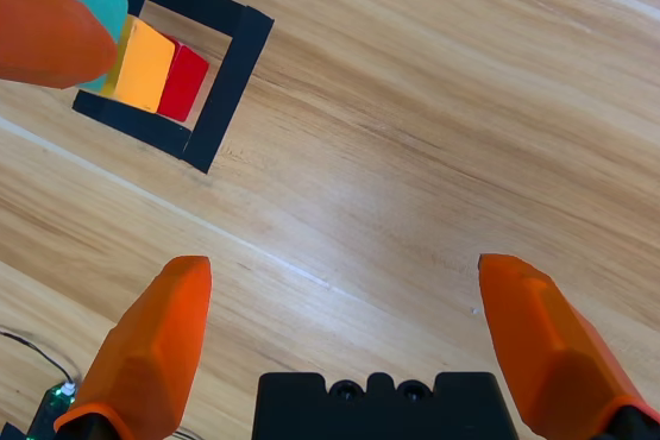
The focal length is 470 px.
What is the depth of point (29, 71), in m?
0.142
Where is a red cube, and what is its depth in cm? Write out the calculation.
Position in the image: (187, 82)
Opposite edges: (179, 120), (187, 47)
Apparent size = sqrt((187 - 179)^2 + (120 - 47)^2) = 73 px
Physical size ≈ 4.5 cm
Depth = focal length * physical size / apparent size = 470 * 4.5 / 73 = 29.0 cm
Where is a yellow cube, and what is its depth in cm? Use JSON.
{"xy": [146, 63], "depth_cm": 22.9}
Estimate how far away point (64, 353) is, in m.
0.323
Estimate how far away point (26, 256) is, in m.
0.319
